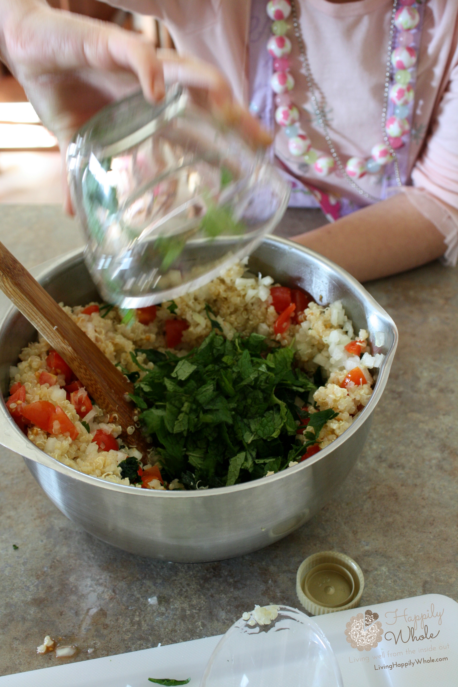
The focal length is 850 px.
Kindly provide the distance between the green herb pile seen at (225, 409) and the quinoa salad seen at (204, 386). (Unit: cm) Answer in JSON.
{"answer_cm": 2.0}
So which is further, the gold-tan bottle cap seen at (329, 582) or the clear plastic container seen at (168, 198)? Answer in JSON.
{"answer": "gold-tan bottle cap"}
Is distance camera to the green herb pile seen at (225, 409) smaller than 75 centimetres? Answer in JSON.
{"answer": true}
Between the spot at (258, 154) and the quinoa salad seen at (204, 386), which is further from where the shot was taken? Answer in JSON.
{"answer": "quinoa salad seen at (204, 386)"}
I want the one farther from the camera, the spot at (191, 432) or the cooked quinoa seen at (233, 318). Answer in JSON.
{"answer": "cooked quinoa seen at (233, 318)"}
Tell me the distance from the camera to the spot at (73, 301). (Unit: cm) Answer in JSON.
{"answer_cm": 54.1}
Depth of the spot at (155, 435) from the viewer? (Unit: cm) Answer in JSON.
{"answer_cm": 49.2}
